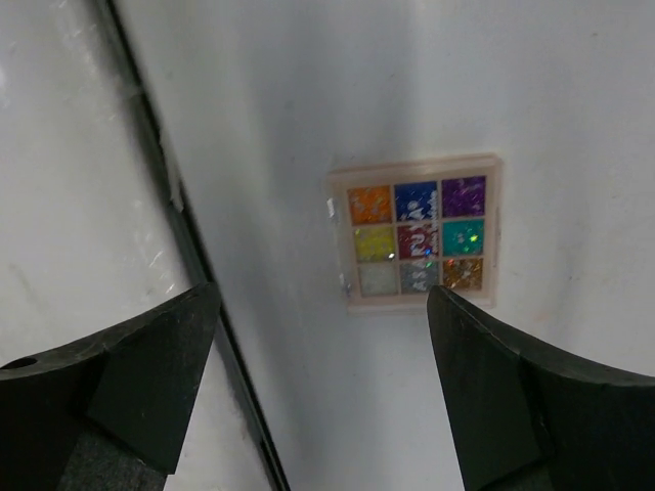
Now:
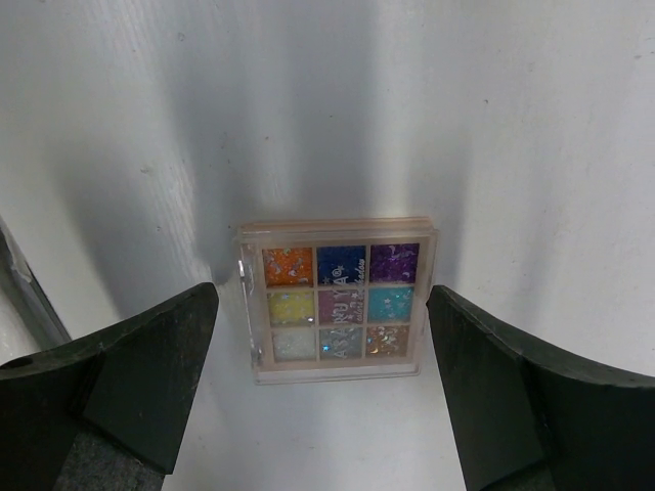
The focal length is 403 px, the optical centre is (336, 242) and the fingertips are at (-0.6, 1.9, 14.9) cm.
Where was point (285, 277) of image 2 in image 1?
[367, 215]
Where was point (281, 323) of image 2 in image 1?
[366, 259]
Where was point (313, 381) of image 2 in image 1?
[397, 313]
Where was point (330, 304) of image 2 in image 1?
[408, 239]
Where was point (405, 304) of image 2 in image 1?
[477, 237]
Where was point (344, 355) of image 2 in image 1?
[423, 287]
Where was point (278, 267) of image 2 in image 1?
[362, 206]
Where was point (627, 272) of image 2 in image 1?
out of view
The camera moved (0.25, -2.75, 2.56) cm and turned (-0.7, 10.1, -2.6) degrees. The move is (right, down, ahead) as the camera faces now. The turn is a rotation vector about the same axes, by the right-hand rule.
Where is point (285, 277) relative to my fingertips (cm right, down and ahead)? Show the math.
In image 1: (367, 215)
Lens distortion: small
Without the rotation = (367, 215) rotated by (0.7, -10.1, 2.6) degrees = (297, 210)
Shift in y = 210 - 277 = -67 px
Pixels from centre = 210 - 242 = -32 px
Depth = (focal length * move down - pixels from centre * move ahead) / shift = (403 * (-2.75) - (-32) * 2.56) / (-67) = (-1108.25 - (-81.92)) / (-67) = -1026.33 / (-67) = 15.3 cm
Right of the camera = (x - centre x) * depth / focal length = (285 - 336) * 15.3 / 403 = -1.9 cm
Down from the camera = (y - centre y) * depth / focal length = (277 - 242) * 15.3 / 403 = 1.3 cm
From the fingertips = (right, down, depth) - fingertips = (-1.9, 1.3, 15.3) - (-0.6, 1.9, 14.9) = (-1.3, -0.6, 0.4) cm
Would closing now pinch that exact spot? maybe
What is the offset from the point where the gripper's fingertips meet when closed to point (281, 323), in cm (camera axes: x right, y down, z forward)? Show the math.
In image 1: (366, 259)
Lens distortion: small
Without the rotation = (366, 259) rotated by (0.7, -10.1, 2.6) degrees = (294, 254)
Shift in y = 254 - 323 = -69 px
Pixels from centre = 254 - 242 = 12 px
Depth = (focal length * move down - pixels from centre * move ahead) / shift = (403 * (-2.75) - 12 * 2.56) / (-69) = (-1108.25 - 30.72) / (-69) = -1138.97 / (-69) = 16.5 cm
Right of the camera = (x - centre x) * depth / focal length = (281 - 336) * 16.5 / 403 = -2.3 cm
Down from the camera = (y - centre y) * depth / focal length = (323 - 242) * 16.5 / 403 = 3.3 cm
From the fingertips = (right, down, depth) - fingertips = (-2.3, 3.3, 16.5) - (-0.6, 1.9, 14.9) = (-1.7, 1.4, 1.6) cm
Would closing now pinch that exact spot? no
